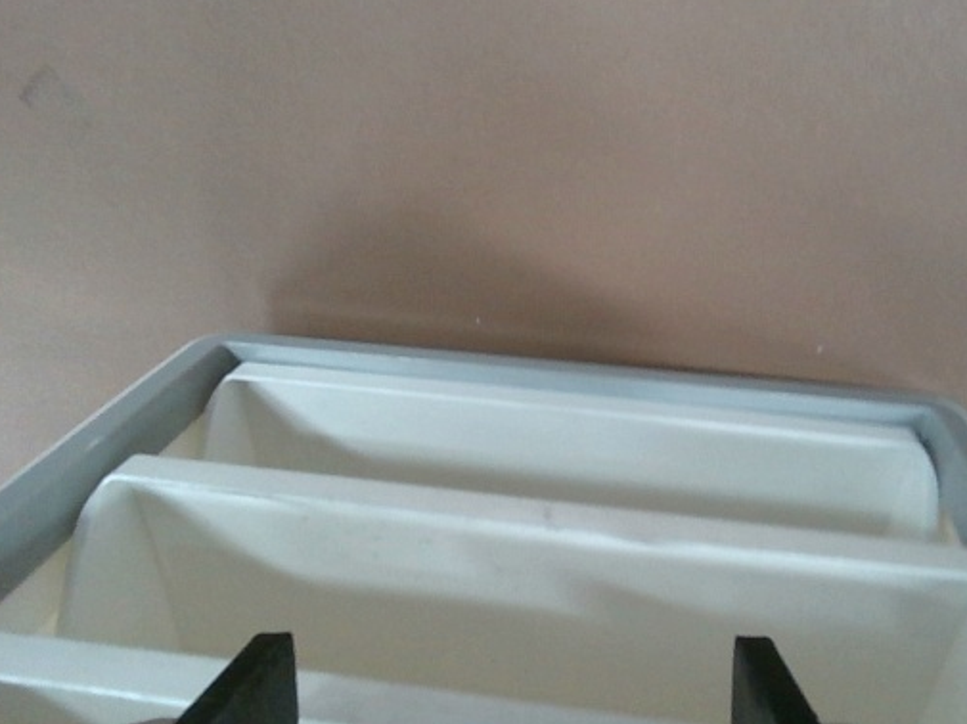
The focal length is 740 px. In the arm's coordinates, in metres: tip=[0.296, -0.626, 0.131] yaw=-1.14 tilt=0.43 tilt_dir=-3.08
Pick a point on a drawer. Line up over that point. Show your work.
Drawer: pixel (539, 571)
Going straight down, the gripper lands at: (514, 677)
Error right in the image: about -0.003 m
Error up in the image: about -0.007 m, ignoring height (the point only appears above the landing spot because of the viewpoint)
Image right, in the arm's axes = (cos(yaw), sin(yaw)) = (cos(-1.14), sin(-1.14)) = (0.418, -0.909)
Image up, in the arm's axes = (-sin(yaw), cos(yaw)) = (0.909, 0.418)
Move = error right * image right + error up * image up = -0.003 * (0.418, -0.909) + (-0.007) * (0.909, 0.418) = (-0.008, 0.000) m
New position = tip + move = (0.296, -0.626) + (-0.008, 0.000) = (0.288, -0.626) m
Length of the move = sqrt((-0.008)^2 + 0.000^2) = 0.008 m
Lined up before moving (within 0.02 m)? 0.008 < 0.02, so yes
